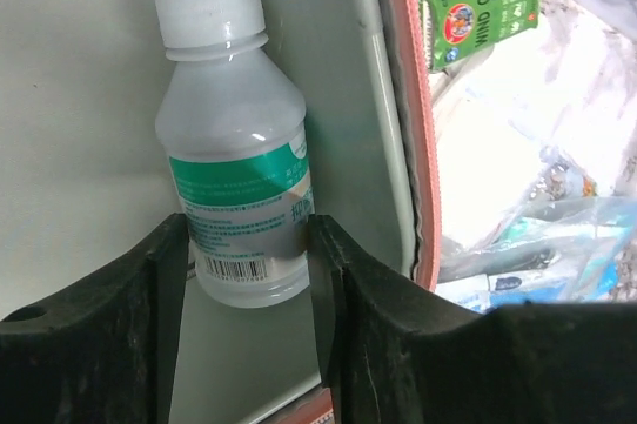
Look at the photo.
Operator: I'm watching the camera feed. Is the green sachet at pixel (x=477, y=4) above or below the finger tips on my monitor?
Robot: In the picture, the green sachet at pixel (x=477, y=4) is above the finger tips.
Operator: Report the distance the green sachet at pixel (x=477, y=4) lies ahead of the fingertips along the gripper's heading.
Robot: 0.078m more.
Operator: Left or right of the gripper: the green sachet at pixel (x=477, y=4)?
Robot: Right for the green sachet at pixel (x=477, y=4).
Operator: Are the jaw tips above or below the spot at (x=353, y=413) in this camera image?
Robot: In the camera image, the jaw tips are above the spot at (x=353, y=413).
